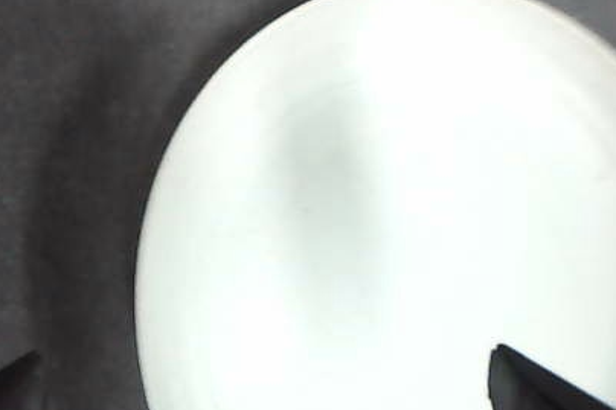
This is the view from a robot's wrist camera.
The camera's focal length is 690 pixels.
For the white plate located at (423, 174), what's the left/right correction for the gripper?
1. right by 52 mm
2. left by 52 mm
1
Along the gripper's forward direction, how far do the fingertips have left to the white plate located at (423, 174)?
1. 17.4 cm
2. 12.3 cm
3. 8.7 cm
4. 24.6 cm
2
